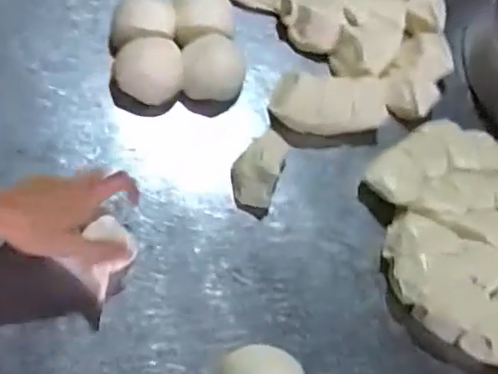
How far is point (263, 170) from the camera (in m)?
0.590
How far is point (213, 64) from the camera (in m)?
0.639
